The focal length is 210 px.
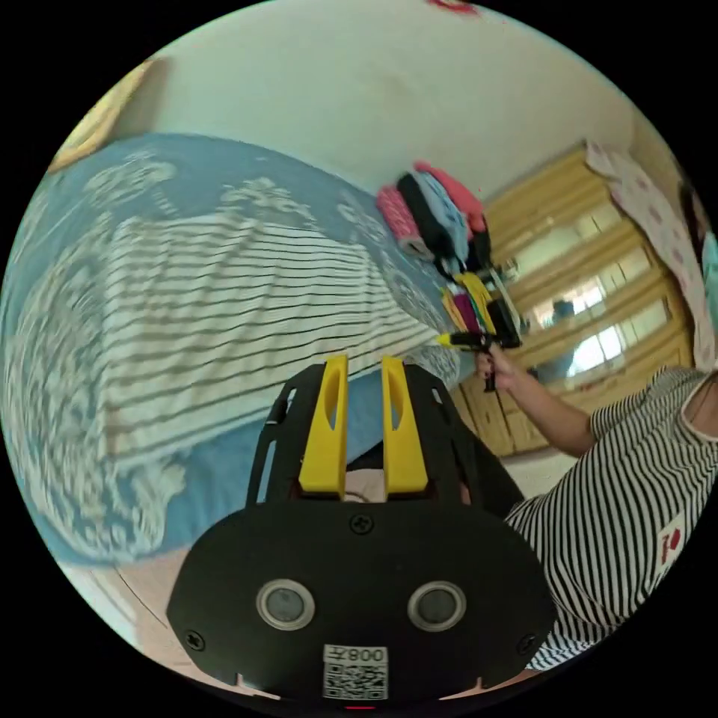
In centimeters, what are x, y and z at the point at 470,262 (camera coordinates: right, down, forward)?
(67.3, -64.0, 111.8)

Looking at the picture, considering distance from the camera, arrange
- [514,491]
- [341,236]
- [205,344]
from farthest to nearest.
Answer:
[341,236] > [514,491] > [205,344]

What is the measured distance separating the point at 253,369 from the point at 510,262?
1.908m

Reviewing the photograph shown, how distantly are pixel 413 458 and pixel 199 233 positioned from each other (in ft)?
1.609

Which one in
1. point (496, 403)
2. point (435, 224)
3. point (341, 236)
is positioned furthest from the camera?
point (496, 403)

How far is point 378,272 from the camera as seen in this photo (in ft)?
2.141

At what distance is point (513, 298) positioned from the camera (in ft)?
4.525

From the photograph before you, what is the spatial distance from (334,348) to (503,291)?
1.597 meters

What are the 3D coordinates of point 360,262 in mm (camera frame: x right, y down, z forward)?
(-3, -315, 596)

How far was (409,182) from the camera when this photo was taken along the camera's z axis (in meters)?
0.832

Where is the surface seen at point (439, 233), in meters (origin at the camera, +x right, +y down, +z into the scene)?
(0.357, -0.607, 0.819)

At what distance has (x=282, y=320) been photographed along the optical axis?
36.1cm

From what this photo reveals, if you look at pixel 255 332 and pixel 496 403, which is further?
pixel 496 403

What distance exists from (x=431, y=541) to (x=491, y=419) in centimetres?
215.2

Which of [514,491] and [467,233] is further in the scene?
[467,233]

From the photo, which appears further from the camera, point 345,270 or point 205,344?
point 345,270

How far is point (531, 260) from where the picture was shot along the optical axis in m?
1.222

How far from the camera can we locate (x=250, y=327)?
316 millimetres

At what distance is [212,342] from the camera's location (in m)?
0.267

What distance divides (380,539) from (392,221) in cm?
114.3

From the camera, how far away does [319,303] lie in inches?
16.99

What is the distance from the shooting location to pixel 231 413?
25.0 cm

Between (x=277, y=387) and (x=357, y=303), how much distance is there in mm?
302
